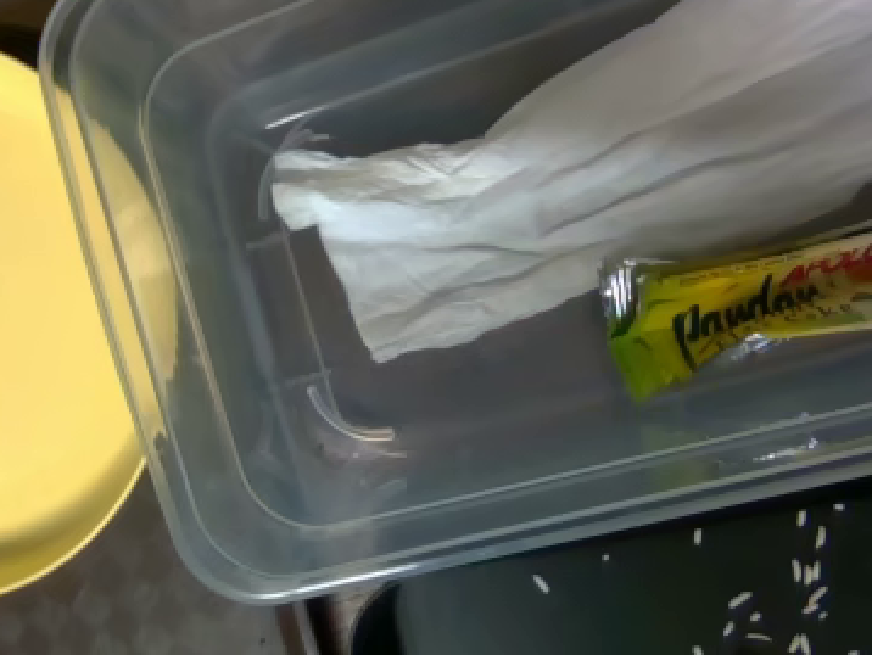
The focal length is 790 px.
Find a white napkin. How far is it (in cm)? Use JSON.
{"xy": [649, 152], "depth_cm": 21.6}
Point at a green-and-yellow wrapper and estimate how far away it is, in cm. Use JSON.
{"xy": [868, 273], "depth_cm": 20.7}
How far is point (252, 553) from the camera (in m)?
0.166
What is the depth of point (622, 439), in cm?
23.6
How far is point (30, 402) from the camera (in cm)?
27.5
